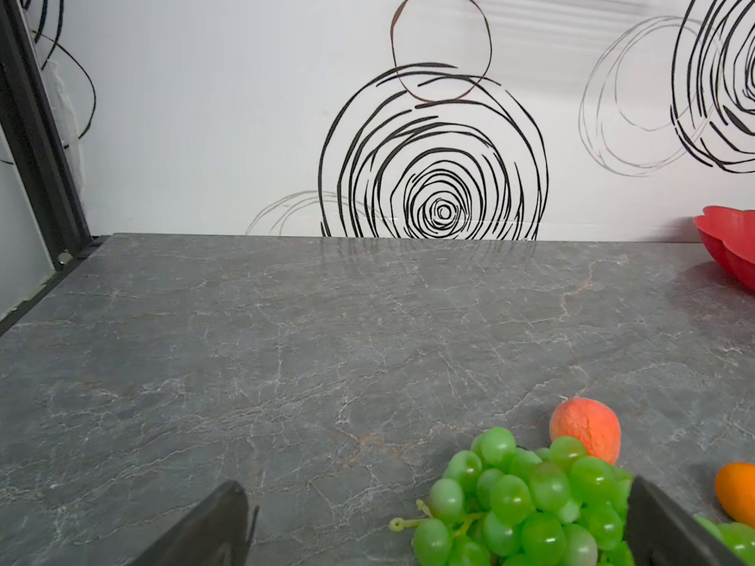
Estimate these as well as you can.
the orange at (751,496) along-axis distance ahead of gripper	0.086 meters.
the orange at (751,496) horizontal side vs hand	Right.
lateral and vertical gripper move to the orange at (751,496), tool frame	Right by 0.177 meters / down by 0.122 meters.
